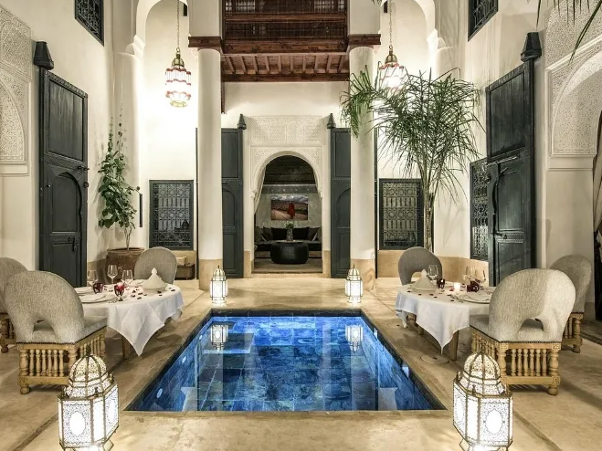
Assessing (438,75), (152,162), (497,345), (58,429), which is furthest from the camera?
(152,162)

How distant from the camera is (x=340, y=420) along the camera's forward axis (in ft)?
8.69

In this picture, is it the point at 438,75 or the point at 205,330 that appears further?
the point at 438,75

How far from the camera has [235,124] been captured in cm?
946

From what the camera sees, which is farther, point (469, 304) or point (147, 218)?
point (147, 218)

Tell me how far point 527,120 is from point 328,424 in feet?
14.8

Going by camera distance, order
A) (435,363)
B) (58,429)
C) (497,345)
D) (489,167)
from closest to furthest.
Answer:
(58,429), (497,345), (435,363), (489,167)

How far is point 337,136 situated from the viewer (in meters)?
9.37

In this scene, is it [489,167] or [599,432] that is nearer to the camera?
[599,432]

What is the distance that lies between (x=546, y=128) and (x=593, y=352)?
253 centimetres

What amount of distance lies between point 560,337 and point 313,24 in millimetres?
6822

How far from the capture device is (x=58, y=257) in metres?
5.70

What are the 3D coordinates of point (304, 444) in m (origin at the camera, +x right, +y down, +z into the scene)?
(0.02, 1.20, 2.36)

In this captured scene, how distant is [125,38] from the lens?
25.2ft

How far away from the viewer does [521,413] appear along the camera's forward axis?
2.84 meters

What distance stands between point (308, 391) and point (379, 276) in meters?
6.18

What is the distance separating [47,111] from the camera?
5.38 meters

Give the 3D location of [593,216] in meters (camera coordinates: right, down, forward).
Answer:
(3.50, -0.11, 5.27)

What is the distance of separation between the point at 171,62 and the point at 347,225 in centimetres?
522

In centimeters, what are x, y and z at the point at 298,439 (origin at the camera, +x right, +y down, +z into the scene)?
(-2, 120, 241)

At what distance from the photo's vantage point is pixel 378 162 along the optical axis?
944cm

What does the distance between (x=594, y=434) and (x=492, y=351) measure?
84cm

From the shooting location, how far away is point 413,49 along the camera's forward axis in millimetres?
9226
